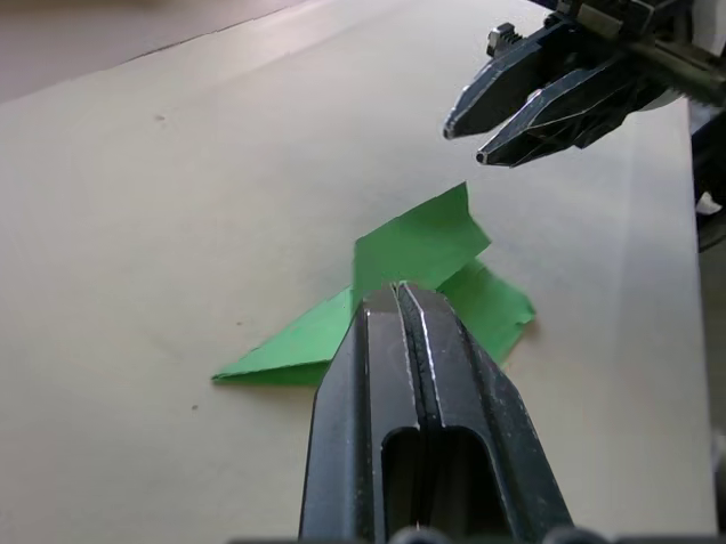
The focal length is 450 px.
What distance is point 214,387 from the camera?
0.15 m

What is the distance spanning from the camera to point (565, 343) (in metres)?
0.21

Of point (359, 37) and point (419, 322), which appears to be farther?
point (359, 37)

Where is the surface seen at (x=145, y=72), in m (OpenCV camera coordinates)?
(-0.133, -0.122, 0.271)

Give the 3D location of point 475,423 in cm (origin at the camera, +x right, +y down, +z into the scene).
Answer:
(1.5, 2.0, 6.0)

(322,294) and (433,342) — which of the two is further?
(322,294)

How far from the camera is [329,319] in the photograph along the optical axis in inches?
7.08

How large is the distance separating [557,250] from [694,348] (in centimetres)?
8.2

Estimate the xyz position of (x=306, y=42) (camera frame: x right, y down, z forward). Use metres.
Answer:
(-0.044, -0.178, 0.346)

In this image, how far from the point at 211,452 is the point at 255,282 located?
0.07 meters

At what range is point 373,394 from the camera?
63 mm

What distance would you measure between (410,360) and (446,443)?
0.01 metres

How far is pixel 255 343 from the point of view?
0.549ft

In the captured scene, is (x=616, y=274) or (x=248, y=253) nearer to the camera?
(x=248, y=253)

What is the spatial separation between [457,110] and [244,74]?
0.569 ft

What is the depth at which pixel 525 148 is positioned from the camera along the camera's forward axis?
0.561 feet

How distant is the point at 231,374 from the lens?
6.22 inches

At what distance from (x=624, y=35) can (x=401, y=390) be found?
0.574 feet

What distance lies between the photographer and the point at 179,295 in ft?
0.57

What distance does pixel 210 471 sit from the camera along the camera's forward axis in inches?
5.46

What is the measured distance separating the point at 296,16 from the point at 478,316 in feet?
1.02

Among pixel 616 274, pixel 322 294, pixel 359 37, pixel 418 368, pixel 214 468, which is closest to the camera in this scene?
pixel 418 368

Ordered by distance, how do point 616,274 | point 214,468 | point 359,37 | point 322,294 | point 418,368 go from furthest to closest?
point 359,37 > point 616,274 > point 322,294 > point 214,468 > point 418,368
